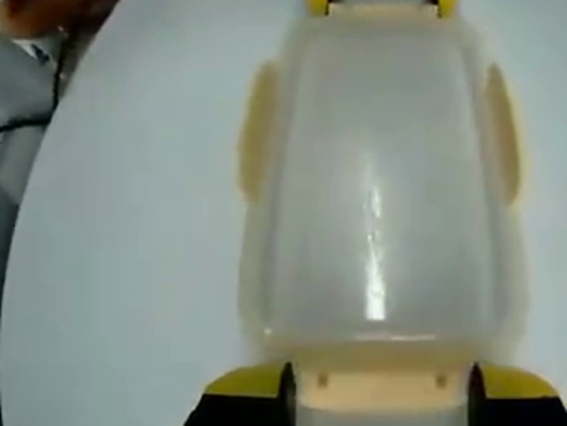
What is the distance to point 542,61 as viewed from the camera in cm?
14.9

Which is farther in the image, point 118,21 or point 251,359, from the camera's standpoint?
point 118,21

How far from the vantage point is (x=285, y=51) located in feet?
0.612

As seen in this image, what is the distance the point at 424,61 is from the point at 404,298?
11.9 centimetres

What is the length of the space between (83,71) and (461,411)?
1.064 feet

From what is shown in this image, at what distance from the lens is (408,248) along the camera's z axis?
12.9 cm

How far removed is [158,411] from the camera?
133mm

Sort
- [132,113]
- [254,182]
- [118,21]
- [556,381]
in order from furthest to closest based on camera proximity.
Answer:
[118,21] → [132,113] → [254,182] → [556,381]

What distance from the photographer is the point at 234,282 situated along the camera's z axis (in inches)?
5.71

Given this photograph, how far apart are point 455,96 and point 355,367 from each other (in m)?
0.128

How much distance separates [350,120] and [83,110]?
190 millimetres

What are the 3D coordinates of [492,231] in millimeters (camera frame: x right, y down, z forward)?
(81, 8, 122)

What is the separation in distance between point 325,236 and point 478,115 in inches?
3.56

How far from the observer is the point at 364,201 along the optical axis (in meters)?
0.143

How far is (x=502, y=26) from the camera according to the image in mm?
164

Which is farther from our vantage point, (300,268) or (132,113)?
(132,113)

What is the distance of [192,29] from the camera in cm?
22.0

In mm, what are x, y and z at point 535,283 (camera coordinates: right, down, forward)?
(97, 29, 113)

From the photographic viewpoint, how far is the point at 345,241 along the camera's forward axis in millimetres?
136

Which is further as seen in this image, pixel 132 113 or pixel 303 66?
pixel 132 113

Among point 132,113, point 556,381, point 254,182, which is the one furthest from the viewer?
point 132,113

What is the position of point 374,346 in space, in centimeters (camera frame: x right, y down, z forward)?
(3.1, 4.8, 11.8)

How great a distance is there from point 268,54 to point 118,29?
0.534 ft
